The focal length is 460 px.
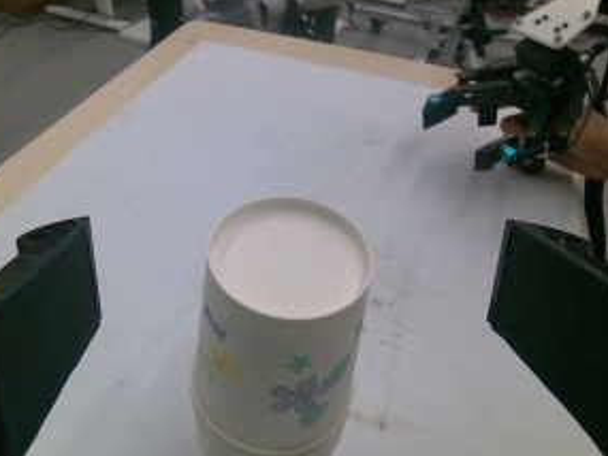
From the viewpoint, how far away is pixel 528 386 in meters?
0.337

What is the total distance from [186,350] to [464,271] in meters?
0.240

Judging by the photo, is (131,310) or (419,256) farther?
(419,256)

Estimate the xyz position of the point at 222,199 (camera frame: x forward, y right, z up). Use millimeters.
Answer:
(438, -78, 27)

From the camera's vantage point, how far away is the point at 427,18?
2496mm

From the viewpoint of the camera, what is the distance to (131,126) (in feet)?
1.669

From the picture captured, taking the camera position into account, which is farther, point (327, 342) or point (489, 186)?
point (489, 186)

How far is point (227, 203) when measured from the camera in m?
0.433

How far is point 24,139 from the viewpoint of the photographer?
1443 millimetres

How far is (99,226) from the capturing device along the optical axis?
39.3cm

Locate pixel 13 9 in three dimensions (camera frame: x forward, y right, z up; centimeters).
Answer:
(214.1, -143.2, 108.4)

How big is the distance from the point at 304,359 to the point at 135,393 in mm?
199

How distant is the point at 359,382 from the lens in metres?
0.322

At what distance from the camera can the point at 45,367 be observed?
0.073m

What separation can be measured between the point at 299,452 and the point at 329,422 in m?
0.019

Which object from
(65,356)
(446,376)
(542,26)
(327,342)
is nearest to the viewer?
(65,356)

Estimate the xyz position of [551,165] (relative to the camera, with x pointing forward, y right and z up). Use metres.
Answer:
(0.546, 0.272, 0.070)

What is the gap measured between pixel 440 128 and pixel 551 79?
6.24 inches

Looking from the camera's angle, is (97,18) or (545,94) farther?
(97,18)

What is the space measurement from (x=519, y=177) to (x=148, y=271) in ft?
1.302

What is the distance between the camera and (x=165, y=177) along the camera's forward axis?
0.451 metres

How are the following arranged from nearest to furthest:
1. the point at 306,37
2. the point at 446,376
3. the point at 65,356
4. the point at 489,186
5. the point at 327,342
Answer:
the point at 65,356 → the point at 327,342 → the point at 446,376 → the point at 489,186 → the point at 306,37

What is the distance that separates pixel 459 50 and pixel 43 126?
1.567 metres
